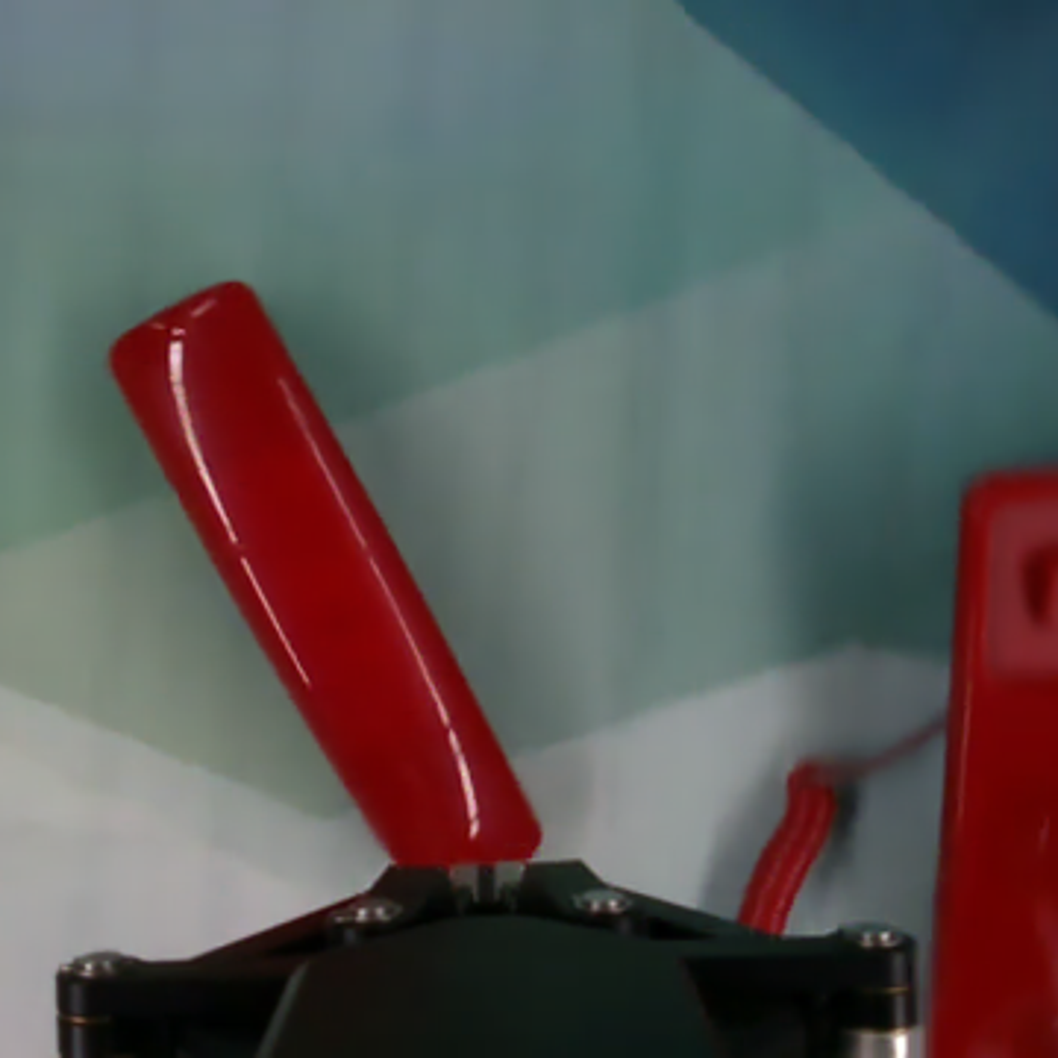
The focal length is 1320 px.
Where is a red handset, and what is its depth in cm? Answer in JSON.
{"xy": [312, 568], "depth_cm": 38.3}
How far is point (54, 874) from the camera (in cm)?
41.9
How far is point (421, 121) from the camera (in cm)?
39.7
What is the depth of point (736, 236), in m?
0.405
